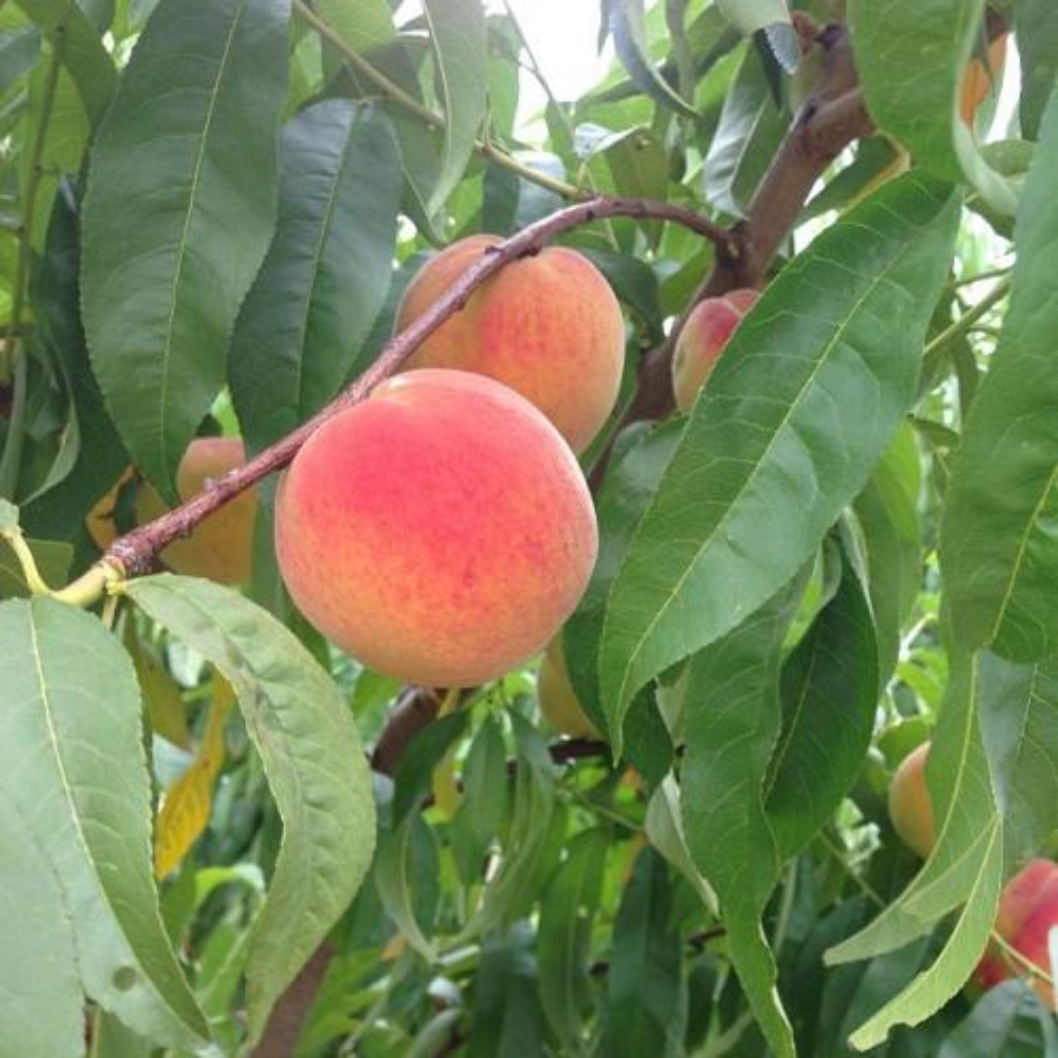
camera depth of the ripe peach seen at (x=436, y=530): 52 centimeters
the green leaf seen at (x=781, y=432) → the ripe peach seen at (x=436, y=530) length: 9 centimeters
3D dist pixel (x=352, y=585) to pixel (x=788, y=817): 14 centimeters
pixel (x=424, y=172)/the green leaf seen at (x=781, y=432) farther from lens: Pixel (x=424, y=172)
